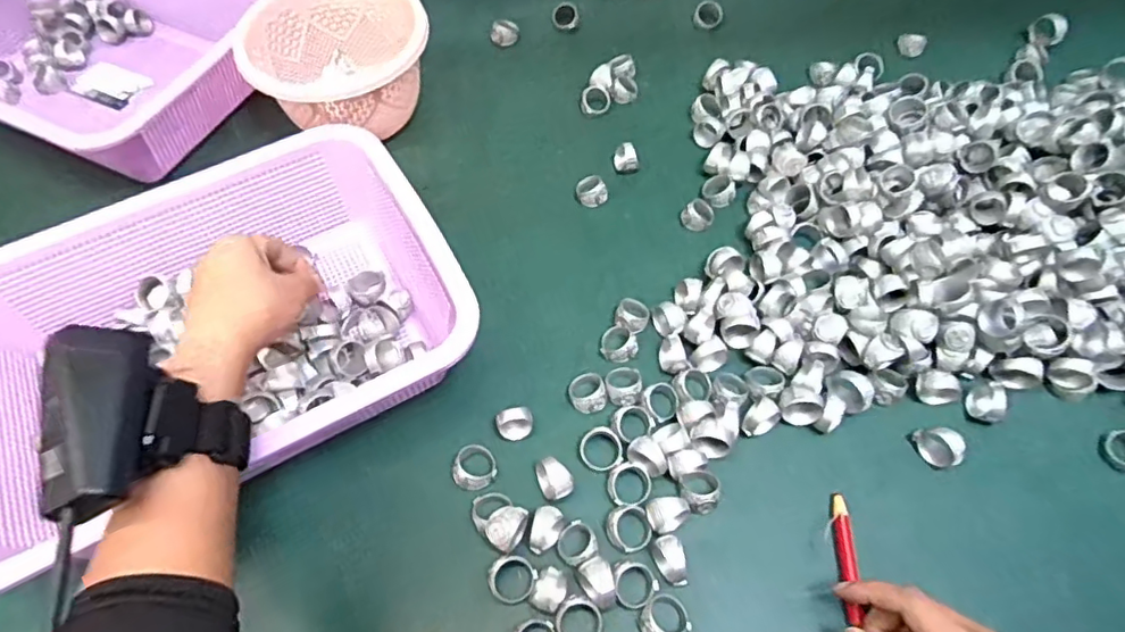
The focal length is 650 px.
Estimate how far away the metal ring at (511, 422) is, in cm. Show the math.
Opposite edges: (494, 421), (533, 421)
Actual size: about 2.6 cm
Size in the image = 533 - 494 = 39 px
Distance = focal length * actual size / size in the image = 650 * 2.6 / 39 = 43.3 cm
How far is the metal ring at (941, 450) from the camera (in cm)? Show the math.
Opposite edges: (912, 444), (966, 444)
Actual size: about 3.5 cm
Size in the image = 966 - 912 = 54 px
Distance = focal length * actual size / size in the image = 650 * 3.5 / 54 = 42.1 cm
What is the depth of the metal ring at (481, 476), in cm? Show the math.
Opposite edges: (474, 444), (474, 491)
Actual size: about 3.0 cm
Size in the image = 491 - 444 = 47 px
Distance = focal length * actual size / size in the image = 650 * 3.0 / 47 = 41.5 cm
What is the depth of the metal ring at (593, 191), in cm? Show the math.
Opposite edges: (574, 191), (608, 191)
Actual size: about 2.8 cm
Size in the image = 608 - 574 = 34 px
Distance = focal length * actual size / size in the image = 650 * 2.8 / 34 = 53.5 cm
